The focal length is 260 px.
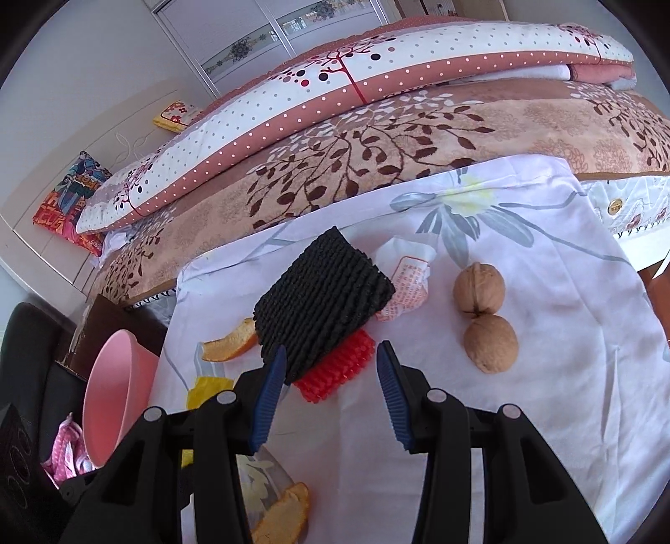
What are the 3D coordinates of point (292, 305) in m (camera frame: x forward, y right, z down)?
(0.165, -0.026, 0.014)

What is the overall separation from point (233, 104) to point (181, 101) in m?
1.41

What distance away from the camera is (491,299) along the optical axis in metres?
0.13

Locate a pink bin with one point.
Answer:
(113, 389)

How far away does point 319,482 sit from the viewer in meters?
0.13

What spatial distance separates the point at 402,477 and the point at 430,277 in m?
0.14

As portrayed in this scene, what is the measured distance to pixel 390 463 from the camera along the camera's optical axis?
4.86 inches

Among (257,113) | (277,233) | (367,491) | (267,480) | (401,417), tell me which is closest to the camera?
(401,417)

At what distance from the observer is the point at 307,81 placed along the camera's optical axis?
34.3 centimetres

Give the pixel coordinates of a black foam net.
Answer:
[322,289]

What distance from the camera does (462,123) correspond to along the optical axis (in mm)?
257

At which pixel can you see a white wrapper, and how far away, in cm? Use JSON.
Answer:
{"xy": [406, 284], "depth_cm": 15.2}

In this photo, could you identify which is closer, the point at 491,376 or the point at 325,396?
the point at 491,376

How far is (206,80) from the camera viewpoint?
1.61 metres

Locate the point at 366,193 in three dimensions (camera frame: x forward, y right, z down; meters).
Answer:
(0.248, 0.033, -0.092)

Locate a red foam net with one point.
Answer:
(339, 368)

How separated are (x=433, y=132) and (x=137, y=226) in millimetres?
830

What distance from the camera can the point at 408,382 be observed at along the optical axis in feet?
0.28

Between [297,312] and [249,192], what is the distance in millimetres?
280

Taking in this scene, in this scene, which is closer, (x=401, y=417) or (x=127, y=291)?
(x=401, y=417)

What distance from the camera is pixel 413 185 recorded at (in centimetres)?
22.8
